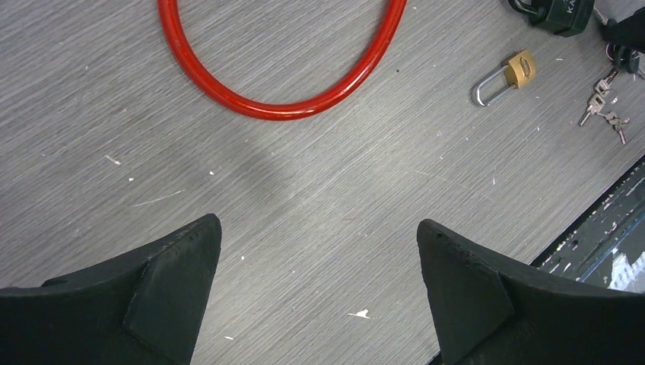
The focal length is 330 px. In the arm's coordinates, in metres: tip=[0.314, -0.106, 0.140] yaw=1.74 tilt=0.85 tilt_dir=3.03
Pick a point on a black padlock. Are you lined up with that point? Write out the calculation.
Black padlock: at (558, 15)
Spot straight below the gripper: (272, 195)
Gap right in the image ≈ 0.268 m
Gap up in the image ≈ 0.167 m
Image right, in the arm's axes = (cos(yaw), sin(yaw)) = (cos(1.74), sin(1.74)) = (-0.168, 0.986)
Image up, in the arm's axes = (-sin(yaw), cos(yaw)) = (-0.986, -0.168)
Move = gap right × image right + gap up × image up = 0.268 × (-0.168, 0.986) + 0.167 × (-0.986, -0.168) = (-0.210, 0.236) m
Goal = tip + move = (0.314, -0.106) + (-0.210, 0.236) = (0.104, 0.130) m
Distance to move = √((-0.210)² + 0.236²) = 0.316 m
Lined up (within 0.02 m)? 0.316 ≥ 0.02, so no
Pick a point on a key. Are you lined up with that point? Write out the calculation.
Key: at (596, 102)
Spot straight below the gripper: (272, 195)
Gap right in the image ≈ 0.365 m
Gap up in the image ≈ 0.096 m
Image right, in the arm's axes = (cos(yaw), sin(yaw)) = (cos(1.74), sin(1.74)) = (-0.168, 0.986)
Image up, in the arm's axes = (-sin(yaw), cos(yaw)) = (-0.986, -0.168)
Move = gap right × image right + gap up × image up = 0.365 × (-0.168, 0.986) + 0.096 × (-0.986, -0.168) = (-0.156, 0.344) m
Goal = tip + move = (0.314, -0.106) + (-0.156, 0.344) = (0.158, 0.238) m
Distance to move = √((-0.156)² + 0.344²) = 0.378 m
Lined up (within 0.02 m)? 0.378 ≥ 0.02, so no
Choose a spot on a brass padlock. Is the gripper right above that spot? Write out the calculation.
Brass padlock: at (518, 70)
Spot straight below the gripper: (272, 195)
Gap right in the image ≈ 0.237 m
Gap up in the image ≈ 0.118 m
Image right, in the arm's axes = (cos(yaw), sin(yaw)) = (cos(1.74), sin(1.74)) = (-0.168, 0.986)
Image up, in the arm's axes = (-sin(yaw), cos(yaw)) = (-0.986, -0.168)
Move = gap right × image right + gap up × image up = 0.237 × (-0.168, 0.986) + 0.118 × (-0.986, -0.168) = (-0.156, 0.214) m
Goal = tip + move = (0.314, -0.106) + (-0.156, 0.214) = (0.158, 0.108) m
Distance to move = √((-0.156)² + 0.214²) = 0.265 m
Lined up (within 0.02 m)? 0.265 ≥ 0.02, so no
